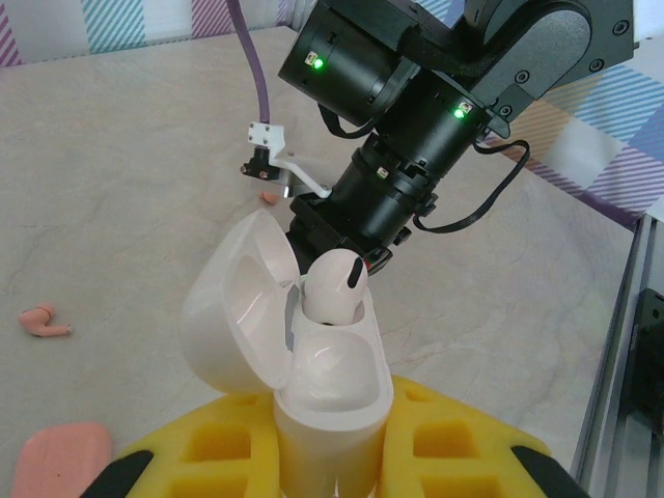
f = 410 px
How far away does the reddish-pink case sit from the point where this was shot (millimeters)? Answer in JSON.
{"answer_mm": 219}
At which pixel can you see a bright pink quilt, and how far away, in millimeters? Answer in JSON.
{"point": null, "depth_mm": null}
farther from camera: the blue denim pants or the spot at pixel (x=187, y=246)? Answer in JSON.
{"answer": null}
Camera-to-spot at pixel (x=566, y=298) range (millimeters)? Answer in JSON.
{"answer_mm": 450}
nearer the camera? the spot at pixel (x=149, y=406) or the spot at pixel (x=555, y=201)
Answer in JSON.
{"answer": "spot at pixel (x=149, y=406)"}
